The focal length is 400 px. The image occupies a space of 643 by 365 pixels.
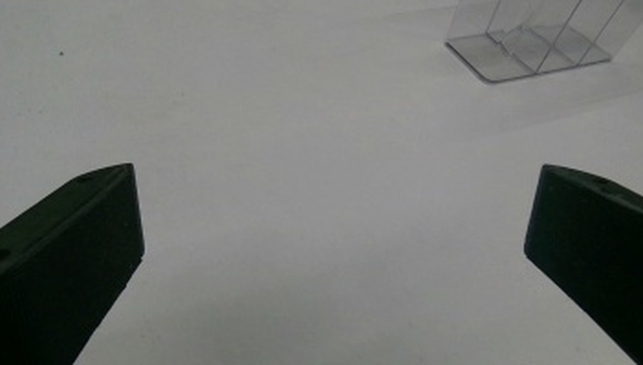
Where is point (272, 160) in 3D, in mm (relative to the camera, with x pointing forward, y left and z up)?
(221, 28, 12)

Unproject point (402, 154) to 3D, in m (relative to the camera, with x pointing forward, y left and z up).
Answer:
(0.234, -0.047, 0.016)

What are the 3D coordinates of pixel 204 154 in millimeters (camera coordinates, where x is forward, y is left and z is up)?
(219, 65, 15)

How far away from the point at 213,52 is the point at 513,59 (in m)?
0.212

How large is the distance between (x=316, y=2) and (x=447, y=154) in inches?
7.48

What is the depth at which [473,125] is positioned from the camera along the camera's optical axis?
0.257 meters

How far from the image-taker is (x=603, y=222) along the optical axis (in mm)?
78

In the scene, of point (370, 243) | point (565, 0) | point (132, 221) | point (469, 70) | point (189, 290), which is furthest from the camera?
point (469, 70)

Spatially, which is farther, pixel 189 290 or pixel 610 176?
pixel 610 176

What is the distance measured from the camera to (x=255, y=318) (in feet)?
0.542

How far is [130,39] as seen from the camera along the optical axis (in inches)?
11.04

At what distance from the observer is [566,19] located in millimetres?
264

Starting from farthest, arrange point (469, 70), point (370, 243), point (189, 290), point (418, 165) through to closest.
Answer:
point (469, 70) > point (418, 165) > point (370, 243) > point (189, 290)

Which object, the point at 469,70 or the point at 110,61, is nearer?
the point at 110,61

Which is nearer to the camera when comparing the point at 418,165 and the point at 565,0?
the point at 418,165

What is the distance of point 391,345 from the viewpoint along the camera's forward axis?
0.538 ft

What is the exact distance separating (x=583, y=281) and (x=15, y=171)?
242 millimetres

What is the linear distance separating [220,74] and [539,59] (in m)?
0.227

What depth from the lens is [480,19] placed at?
0.902 ft

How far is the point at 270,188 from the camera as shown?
0.685 feet

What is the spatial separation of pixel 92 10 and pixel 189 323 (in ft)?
0.878

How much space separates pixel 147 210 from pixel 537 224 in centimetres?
16.7

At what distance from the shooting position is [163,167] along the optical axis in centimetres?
21.0
